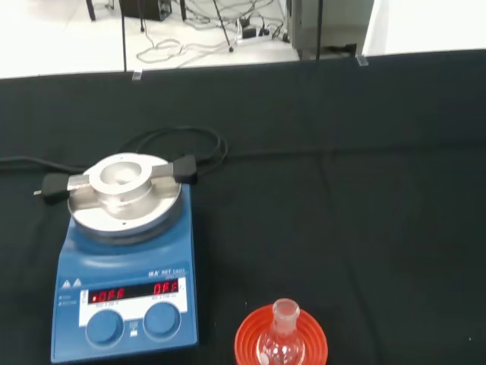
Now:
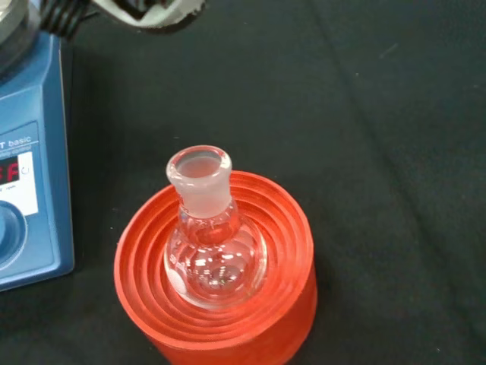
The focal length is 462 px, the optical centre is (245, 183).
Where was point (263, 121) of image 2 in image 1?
[299, 272]
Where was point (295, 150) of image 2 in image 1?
[317, 293]
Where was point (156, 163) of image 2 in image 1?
[242, 287]
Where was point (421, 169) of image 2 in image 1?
[382, 316]
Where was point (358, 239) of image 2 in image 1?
[347, 350]
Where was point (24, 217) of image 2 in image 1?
[180, 313]
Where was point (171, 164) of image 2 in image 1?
[274, 307]
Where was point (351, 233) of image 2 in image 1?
[343, 346]
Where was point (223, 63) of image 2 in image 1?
[277, 229]
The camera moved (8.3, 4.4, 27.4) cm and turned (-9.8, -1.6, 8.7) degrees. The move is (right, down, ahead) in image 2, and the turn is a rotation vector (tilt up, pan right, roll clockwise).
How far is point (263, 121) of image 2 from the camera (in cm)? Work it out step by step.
In image 1: (299, 272)
Lens distortion: small
Without the rotation = (299, 272) rotated by (9.8, 1.6, -8.7) degrees = (318, 182)
Disparity in y = 182 - 121 = 61 px
Pixels from centre = 182 - 183 = -1 px
Depth = (focal length × move down - pixels from centre × move ahead) / disparity = (462 × 4.4 - (-1) × 27.4) / 61 = (2032.8 - (-27.4)) / 61 = 2060.2 / 61 = 33.8 cm
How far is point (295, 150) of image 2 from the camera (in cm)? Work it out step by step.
In image 1: (317, 293)
Lens distortion: small
Without the rotation = (317, 293) rotated by (9.8, 1.6, -8.7) degrees = (338, 200)
Disparity in y = 200 - 150 = 50 px
Pixels from centre = 200 - 183 = 17 px
Depth = (focal length × move down - pixels from centre × move ahead) / disparity = (462 × 4.4 - 17 × 27.4) / 50 = (2032.8 - 465.8) / 50 = 1567 / 50 = 31.3 cm
